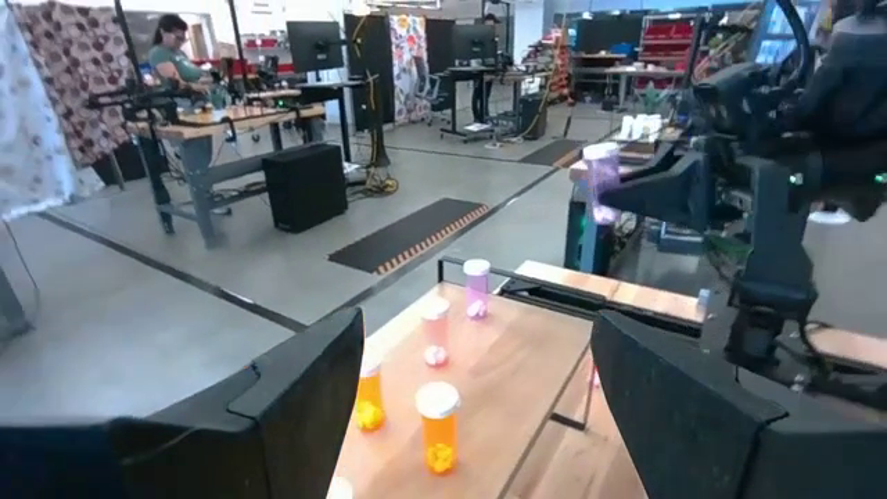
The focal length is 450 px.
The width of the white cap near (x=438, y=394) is 3 cm.
